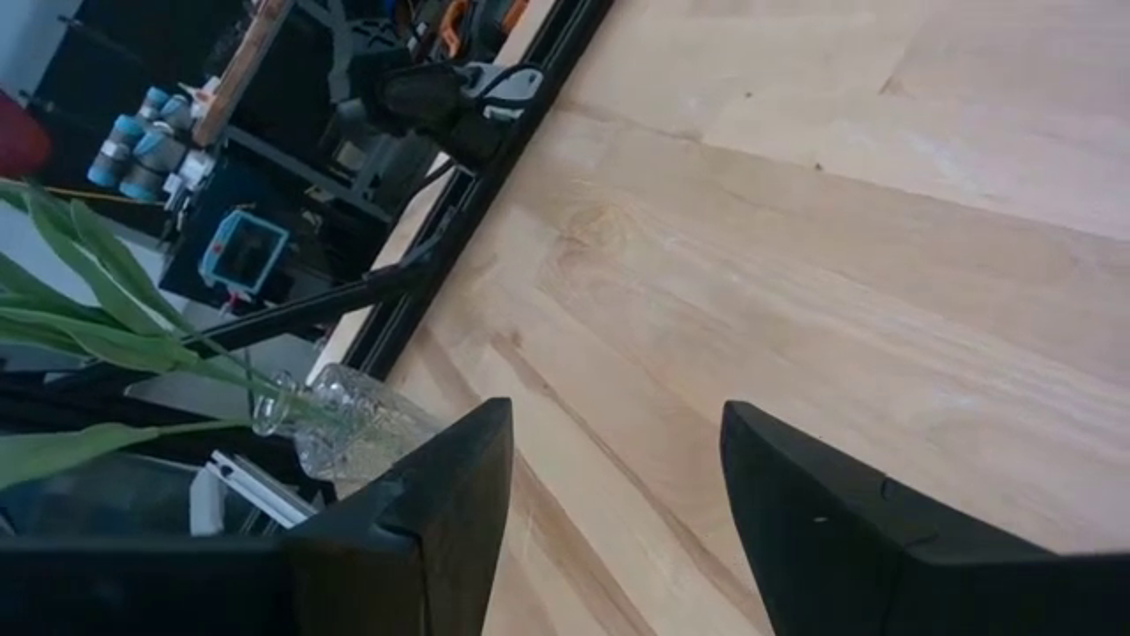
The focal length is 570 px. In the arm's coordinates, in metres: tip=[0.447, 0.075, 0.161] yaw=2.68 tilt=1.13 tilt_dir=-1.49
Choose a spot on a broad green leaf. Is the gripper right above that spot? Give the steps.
Broad green leaf: pixel (53, 221)
Spot straight below the gripper: (933, 527)
Offset right in the picture ≈ -0.256 m
Offset up in the picture ≈ 0.138 m
Picture right, in the arm's axes = (cos(yaw), sin(yaw)) = (cos(2.68), sin(2.68)) = (-0.895, 0.445)
Picture up, in the arm's axes = (-sin(yaw), cos(yaw)) = (-0.445, -0.895)
Move = offset right * picture right + offset up * picture up = -0.256 * (-0.895, 0.445) + 0.138 * (-0.445, -0.895) = (0.168, -0.237) m
Goal = tip + move = (0.447, 0.075) + (0.168, -0.237) = (0.615, -0.162) m
Length of the move = sqrt(0.168^2 + (-0.237)^2) = 0.291 m
Lined up (within 0.02 m)? 0.291 >= 0.02, so no
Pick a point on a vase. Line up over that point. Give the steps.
Vase: pixel (355, 424)
Spot straight below the gripper: (933, 527)
Offset right in the picture ≈ -0.321 m
Offset up in the picture ≈ 0.099 m
Picture right, in the arm's axes = (cos(yaw), sin(yaw)) = (cos(2.68), sin(2.68)) = (-0.895, 0.445)
Picture up, in the arm's axes = (-sin(yaw), cos(yaw)) = (-0.445, -0.895)
Move = offset right * picture right + offset up * picture up = -0.321 * (-0.895, 0.445) + 0.099 * (-0.445, -0.895) = (0.243, -0.231) m
Goal = tip + move = (0.447, 0.075) + (0.243, -0.231) = (0.690, -0.156) m
Length of the move = sqrt(0.243^2 + (-0.231)^2) = 0.335 m
Lined up to begin with (within 0.02 m)? 0.335 >= 0.02, so no
